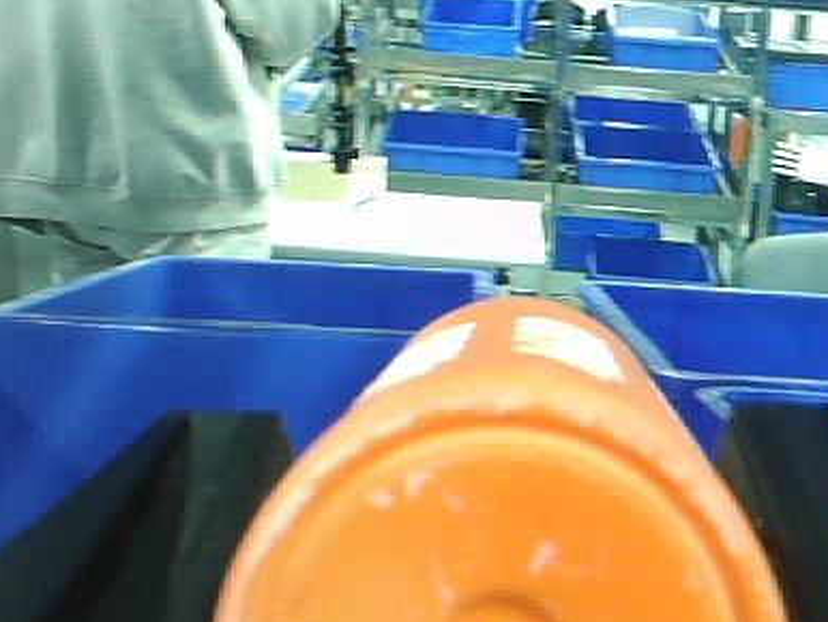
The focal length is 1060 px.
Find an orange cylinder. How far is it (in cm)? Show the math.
Location: (500, 563)
Opposite edges: (256, 516), (747, 516)
Size in the image = 747 - 256 = 491 px
True size ≈ 4.4 cm
Depth = focal length · true size / size in the image = 1060 · 4.4 / 491 = 9.5 cm
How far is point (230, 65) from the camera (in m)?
1.40
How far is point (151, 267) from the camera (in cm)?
100.4
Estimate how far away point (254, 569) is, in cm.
9.3
